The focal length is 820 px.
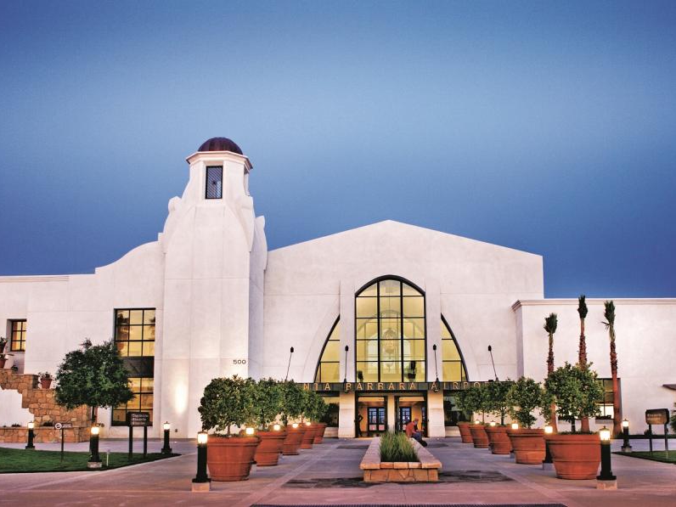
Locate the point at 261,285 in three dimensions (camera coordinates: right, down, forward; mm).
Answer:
(-4515, 1921, 49081)

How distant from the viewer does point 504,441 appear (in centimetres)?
2819

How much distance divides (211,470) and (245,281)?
26719 mm

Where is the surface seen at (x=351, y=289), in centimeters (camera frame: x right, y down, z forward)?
(80, 215, 4965)

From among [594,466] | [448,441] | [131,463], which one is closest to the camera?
[594,466]

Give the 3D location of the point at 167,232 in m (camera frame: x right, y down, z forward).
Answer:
(-9.52, -1.18, 46.26)

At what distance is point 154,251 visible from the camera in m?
47.4

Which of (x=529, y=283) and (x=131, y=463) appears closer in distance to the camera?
(x=131, y=463)

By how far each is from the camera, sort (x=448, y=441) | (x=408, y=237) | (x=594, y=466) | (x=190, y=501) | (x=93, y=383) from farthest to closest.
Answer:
1. (x=408, y=237)
2. (x=448, y=441)
3. (x=93, y=383)
4. (x=594, y=466)
5. (x=190, y=501)

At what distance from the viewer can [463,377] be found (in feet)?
160

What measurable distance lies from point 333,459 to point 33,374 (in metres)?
24.2

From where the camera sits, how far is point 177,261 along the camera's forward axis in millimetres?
45433

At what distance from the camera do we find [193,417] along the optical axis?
43.9 m

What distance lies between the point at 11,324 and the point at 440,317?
25.2m

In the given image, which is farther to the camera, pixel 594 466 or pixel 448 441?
pixel 448 441

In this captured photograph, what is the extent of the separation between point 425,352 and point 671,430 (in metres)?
14.1

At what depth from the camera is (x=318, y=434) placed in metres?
39.6

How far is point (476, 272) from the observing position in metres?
49.7

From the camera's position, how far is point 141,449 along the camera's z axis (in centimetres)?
3251

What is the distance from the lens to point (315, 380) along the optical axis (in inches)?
1936

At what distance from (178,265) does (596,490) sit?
1291 inches

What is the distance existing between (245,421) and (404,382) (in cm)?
2610

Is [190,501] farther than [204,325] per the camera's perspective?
No
